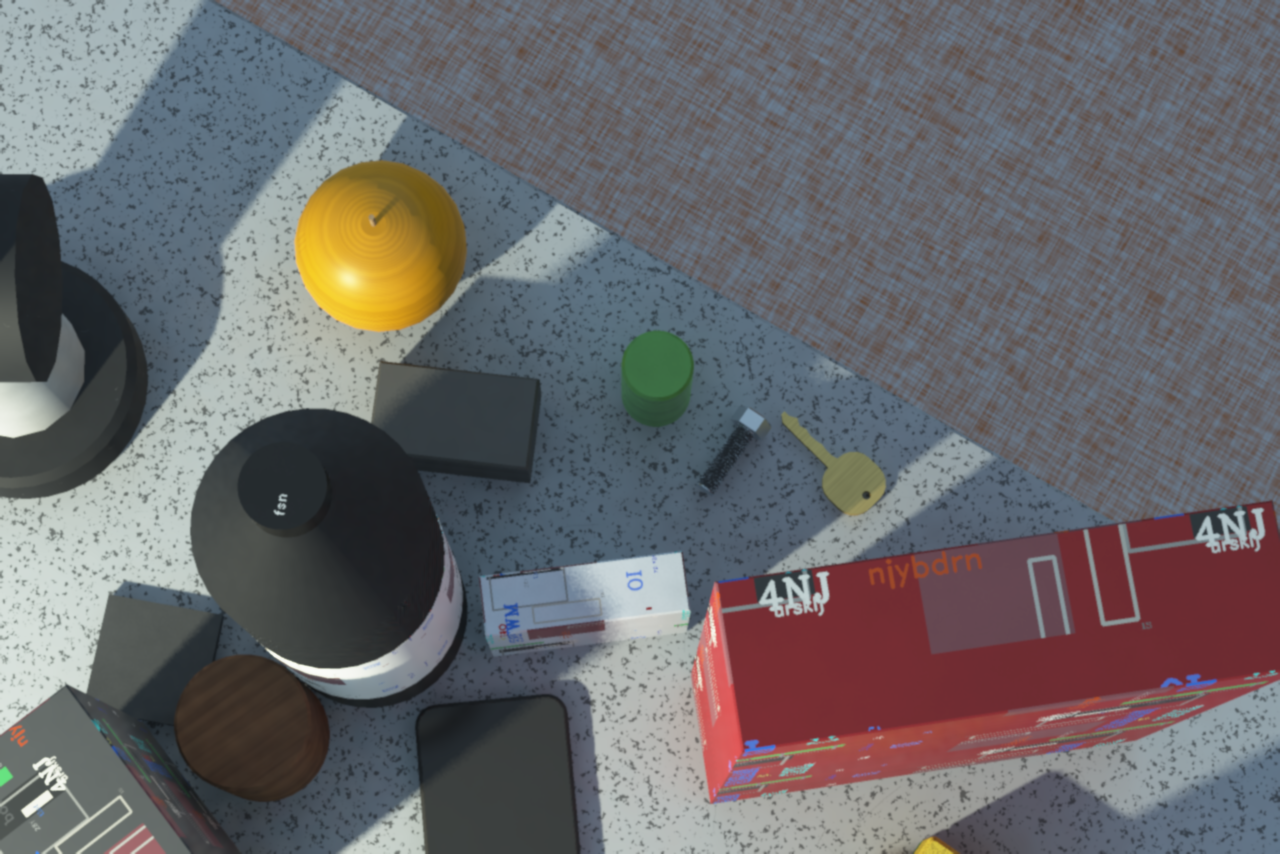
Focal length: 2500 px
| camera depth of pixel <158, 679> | 113.0 cm |
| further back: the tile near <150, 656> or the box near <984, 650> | the tile |
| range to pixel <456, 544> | 115.0 cm |
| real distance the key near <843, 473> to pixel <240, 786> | 31.0 cm |
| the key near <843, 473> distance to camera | 115.5 cm |
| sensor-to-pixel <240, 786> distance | 105.4 cm |
